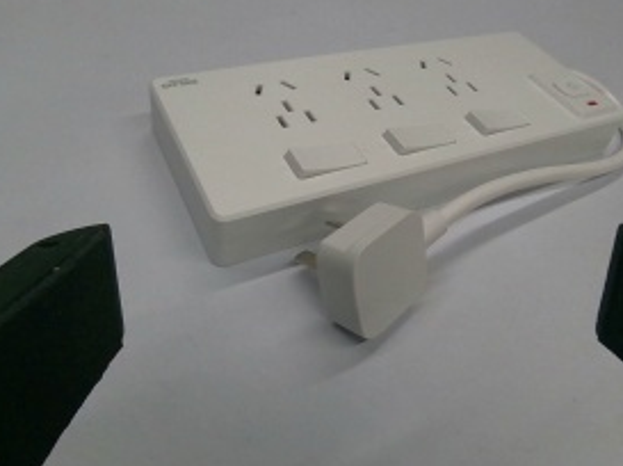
What's smaller in real life, the plug at pixel column 368, row 261 or the power strip at pixel column 300, row 140? the plug
which way does the power strip at pixel column 300, row 140 move in the image to get to the plug at pixel column 368, row 261, up or down? down
